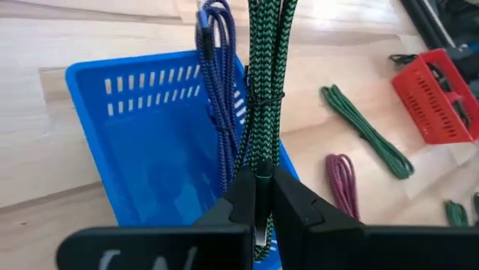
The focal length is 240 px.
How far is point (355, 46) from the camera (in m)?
0.41
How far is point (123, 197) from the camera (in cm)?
16.9
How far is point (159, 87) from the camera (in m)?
0.18
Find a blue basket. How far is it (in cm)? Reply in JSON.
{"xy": [140, 97], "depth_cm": 18.4}
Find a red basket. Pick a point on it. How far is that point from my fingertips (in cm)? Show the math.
Where the fingertips would meet: at (263, 180), depth ≈ 11.0 cm
Red basket: at (426, 101), depth ≈ 37.5 cm
Ahead = object depth − fingertip depth = 37.5 − 11.0 = 26.5 cm
Right of the fingertips ≈ 28.0 cm
Down from the fingertips ≈ -7.5 cm
Total distance = √(ahead² + right² + down²) = √(26.5² + 28.0² + (-7.5)²) = 39.3 cm
